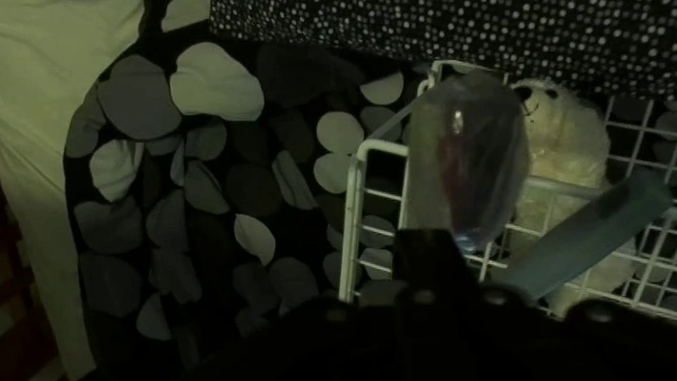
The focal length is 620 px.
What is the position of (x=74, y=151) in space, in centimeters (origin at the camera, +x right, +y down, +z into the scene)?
(-34.8, -5.1, 80.7)

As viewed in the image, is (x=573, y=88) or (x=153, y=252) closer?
(x=573, y=88)

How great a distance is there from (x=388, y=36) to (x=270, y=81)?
7.97 inches

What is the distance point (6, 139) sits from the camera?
99.4 cm

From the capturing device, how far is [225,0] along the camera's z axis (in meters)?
0.57

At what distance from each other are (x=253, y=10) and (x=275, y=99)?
0.521 ft

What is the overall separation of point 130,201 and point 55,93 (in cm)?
21.1

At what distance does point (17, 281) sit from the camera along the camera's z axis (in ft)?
3.89

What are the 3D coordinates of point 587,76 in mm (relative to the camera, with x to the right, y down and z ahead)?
(184, -85, 477)

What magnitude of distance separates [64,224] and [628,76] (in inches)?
34.79

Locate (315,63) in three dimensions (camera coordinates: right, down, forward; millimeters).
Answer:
(-25, -133, 655)

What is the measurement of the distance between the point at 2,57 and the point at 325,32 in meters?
0.64

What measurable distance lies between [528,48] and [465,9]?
56 mm

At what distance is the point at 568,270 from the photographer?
1.031 ft

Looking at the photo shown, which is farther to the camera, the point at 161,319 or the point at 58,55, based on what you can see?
the point at 161,319

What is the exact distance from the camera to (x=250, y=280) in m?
0.91

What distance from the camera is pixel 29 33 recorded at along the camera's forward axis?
0.89 m

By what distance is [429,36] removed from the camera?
499 mm

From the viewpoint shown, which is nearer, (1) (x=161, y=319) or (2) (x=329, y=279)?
(2) (x=329, y=279)

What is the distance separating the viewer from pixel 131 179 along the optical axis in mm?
836

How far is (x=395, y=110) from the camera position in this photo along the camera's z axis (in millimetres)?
737

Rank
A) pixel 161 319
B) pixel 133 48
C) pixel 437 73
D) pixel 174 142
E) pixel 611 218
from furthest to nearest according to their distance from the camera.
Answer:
pixel 161 319
pixel 174 142
pixel 133 48
pixel 437 73
pixel 611 218

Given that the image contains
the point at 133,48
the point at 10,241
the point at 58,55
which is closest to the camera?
the point at 133,48
